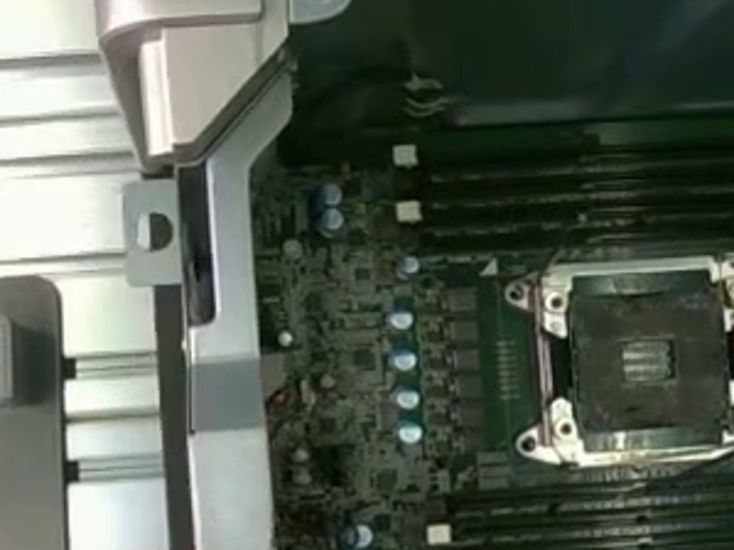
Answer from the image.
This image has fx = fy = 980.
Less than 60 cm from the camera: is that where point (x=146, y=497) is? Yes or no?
yes
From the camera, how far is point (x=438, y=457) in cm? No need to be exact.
approximately 36 cm
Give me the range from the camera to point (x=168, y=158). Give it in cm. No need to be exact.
approximately 22 cm
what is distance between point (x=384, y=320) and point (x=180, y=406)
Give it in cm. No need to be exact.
approximately 8 cm
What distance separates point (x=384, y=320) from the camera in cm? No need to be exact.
approximately 36 cm
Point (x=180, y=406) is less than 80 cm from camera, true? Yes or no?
yes
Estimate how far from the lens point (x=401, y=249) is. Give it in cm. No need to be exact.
approximately 37 cm
